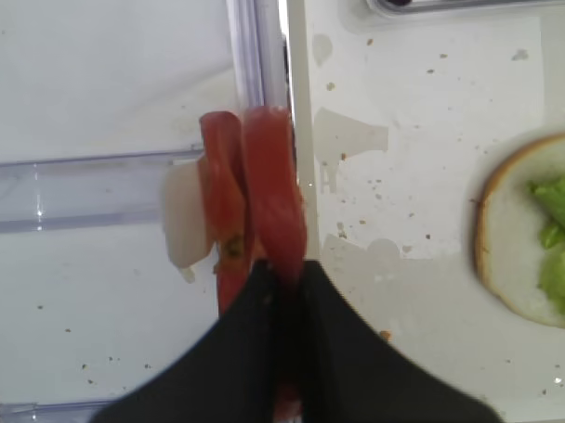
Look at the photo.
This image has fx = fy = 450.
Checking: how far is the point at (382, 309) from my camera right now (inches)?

about 9.4 in

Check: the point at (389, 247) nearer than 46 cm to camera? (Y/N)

Y

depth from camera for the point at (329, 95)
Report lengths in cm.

about 20.3 cm

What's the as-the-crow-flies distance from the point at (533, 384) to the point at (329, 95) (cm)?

about 19.1 cm

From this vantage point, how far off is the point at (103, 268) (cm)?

about 23.5 cm

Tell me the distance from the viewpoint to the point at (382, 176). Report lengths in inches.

about 8.5 in

